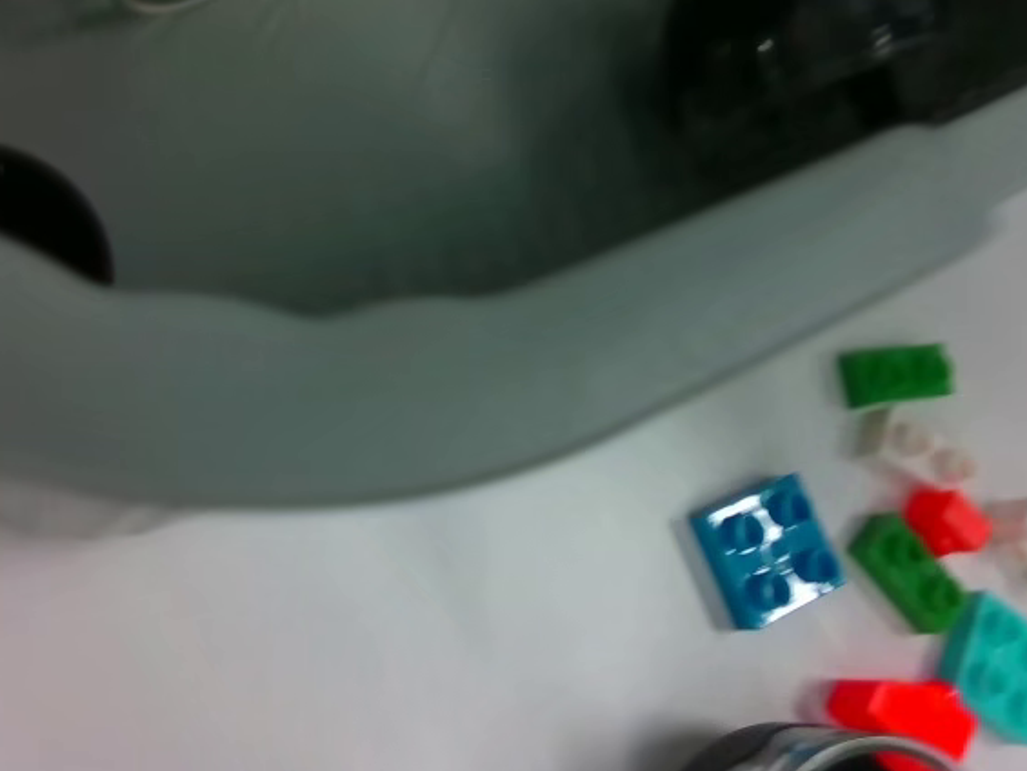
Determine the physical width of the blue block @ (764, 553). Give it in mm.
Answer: Around 31 mm across.
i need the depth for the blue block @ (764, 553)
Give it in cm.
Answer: Estimated at 27.9 cm.
